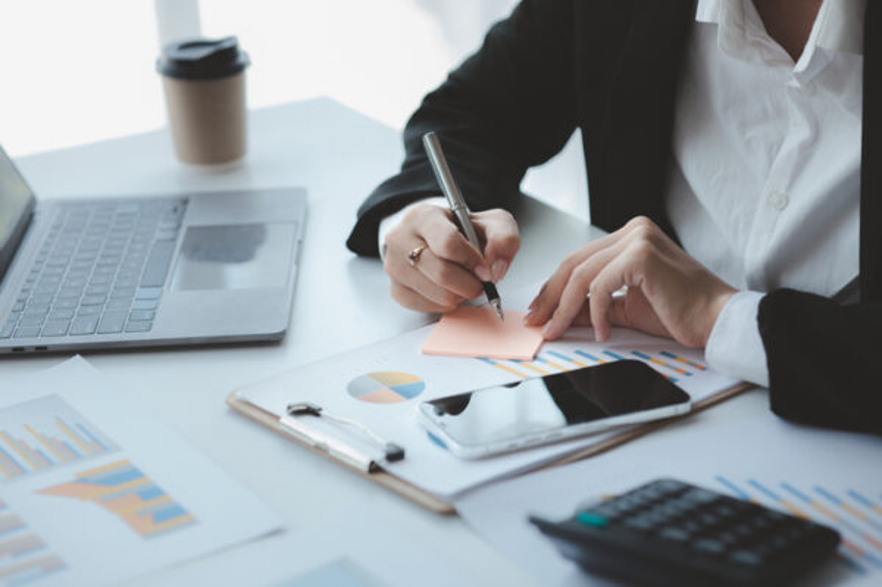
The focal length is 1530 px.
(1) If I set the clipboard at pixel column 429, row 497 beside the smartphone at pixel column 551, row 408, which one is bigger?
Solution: The clipboard.
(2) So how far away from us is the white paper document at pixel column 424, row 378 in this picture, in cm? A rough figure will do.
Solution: Approximately 91 cm.
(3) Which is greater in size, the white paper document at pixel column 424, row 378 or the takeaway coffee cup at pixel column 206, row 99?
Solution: The white paper document.
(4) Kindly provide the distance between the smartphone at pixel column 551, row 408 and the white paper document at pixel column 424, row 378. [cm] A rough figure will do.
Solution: Approximately 9 cm.
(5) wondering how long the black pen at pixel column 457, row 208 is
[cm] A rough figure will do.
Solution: Approximately 14 cm.
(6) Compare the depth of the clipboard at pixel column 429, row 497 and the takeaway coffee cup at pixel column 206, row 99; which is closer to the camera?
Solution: The clipboard.
